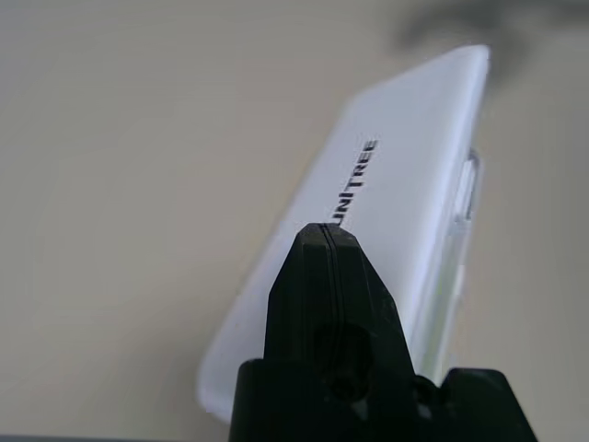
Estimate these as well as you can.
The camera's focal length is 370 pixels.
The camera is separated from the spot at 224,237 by 20.3 centimetres.
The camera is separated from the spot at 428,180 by 13.3 centimetres.
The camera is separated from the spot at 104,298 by 18.3 centimetres.
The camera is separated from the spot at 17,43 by 32.5 centimetres.
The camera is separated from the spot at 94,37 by 33.0 centimetres.
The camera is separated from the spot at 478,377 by 6.4 centimetres.
